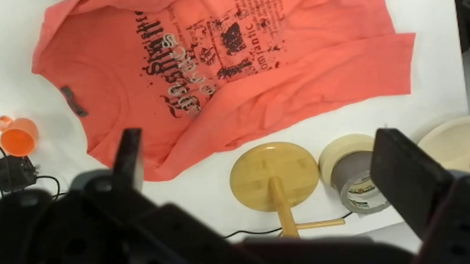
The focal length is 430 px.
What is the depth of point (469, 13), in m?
1.206
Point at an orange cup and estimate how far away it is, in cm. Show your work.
Pixel: (17, 129)
Edges: (16, 118), (16, 156)
Size in pixels = 156 − 118 = 38 px
True size ≈ 6.5 cm
Depth = focal length × true size ÷ size in pixels = 430 × 6.5 ÷ 38 = 73.6 cm
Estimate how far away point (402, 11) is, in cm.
65.0
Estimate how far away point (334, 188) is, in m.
0.773
